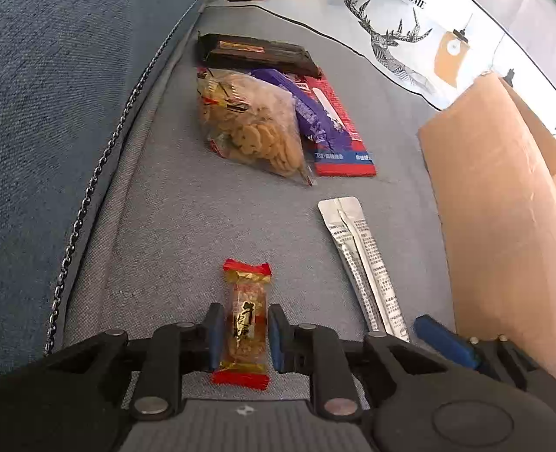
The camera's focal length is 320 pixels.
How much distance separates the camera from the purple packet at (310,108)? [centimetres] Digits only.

22.7

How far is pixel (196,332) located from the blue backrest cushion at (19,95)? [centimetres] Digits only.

8.9

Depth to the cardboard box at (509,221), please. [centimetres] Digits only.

22.5

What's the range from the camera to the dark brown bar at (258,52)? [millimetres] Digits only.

267

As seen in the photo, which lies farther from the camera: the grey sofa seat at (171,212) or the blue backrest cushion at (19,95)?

grey sofa seat

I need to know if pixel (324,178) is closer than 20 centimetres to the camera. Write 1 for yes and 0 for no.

0

